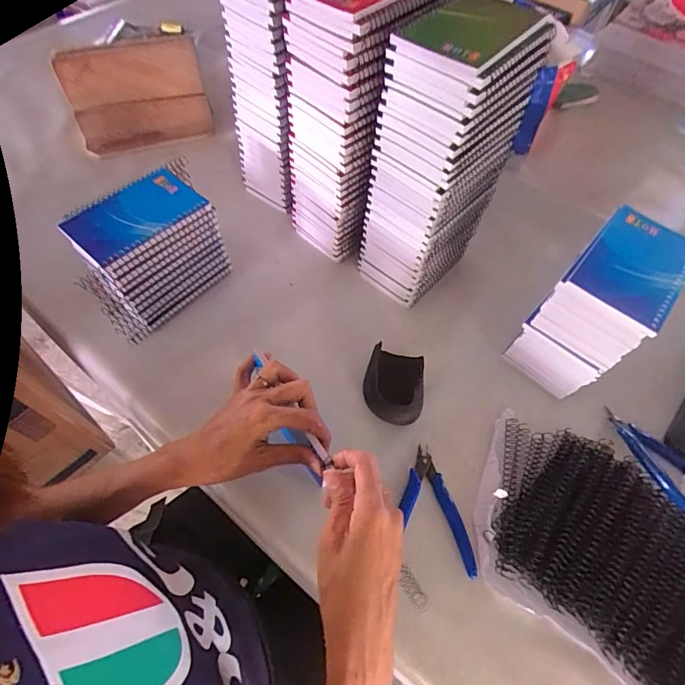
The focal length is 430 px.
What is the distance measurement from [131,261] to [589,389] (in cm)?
50.9

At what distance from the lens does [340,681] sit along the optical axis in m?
0.27

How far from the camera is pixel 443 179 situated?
397mm

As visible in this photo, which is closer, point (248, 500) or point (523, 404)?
point (248, 500)

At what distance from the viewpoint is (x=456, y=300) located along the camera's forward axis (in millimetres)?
556

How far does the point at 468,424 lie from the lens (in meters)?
0.47

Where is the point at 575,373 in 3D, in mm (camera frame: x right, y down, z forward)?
(236, 31, 441)

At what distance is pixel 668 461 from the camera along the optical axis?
1.494 feet

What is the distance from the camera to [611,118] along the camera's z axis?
2.374ft

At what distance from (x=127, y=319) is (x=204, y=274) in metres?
0.10

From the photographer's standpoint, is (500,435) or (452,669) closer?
(452,669)

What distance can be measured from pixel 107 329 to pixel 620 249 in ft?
1.74

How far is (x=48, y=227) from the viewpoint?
55.9 centimetres

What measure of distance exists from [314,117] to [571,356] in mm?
345

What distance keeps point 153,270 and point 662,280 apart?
0.48m

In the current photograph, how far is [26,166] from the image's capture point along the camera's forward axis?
23.08 inches

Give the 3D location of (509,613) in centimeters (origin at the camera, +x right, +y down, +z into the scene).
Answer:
(14.6, 23.7, 38.1)

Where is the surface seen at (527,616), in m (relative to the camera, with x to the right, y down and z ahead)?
(0.162, 0.240, 0.381)

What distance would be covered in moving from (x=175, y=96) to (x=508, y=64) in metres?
0.49

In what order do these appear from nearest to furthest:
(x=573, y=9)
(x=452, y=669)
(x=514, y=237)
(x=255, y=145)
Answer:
(x=452, y=669) → (x=255, y=145) → (x=514, y=237) → (x=573, y=9)

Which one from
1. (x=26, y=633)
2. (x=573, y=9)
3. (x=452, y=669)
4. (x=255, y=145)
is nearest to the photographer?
(x=26, y=633)

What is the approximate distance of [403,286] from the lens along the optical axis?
20.88 inches
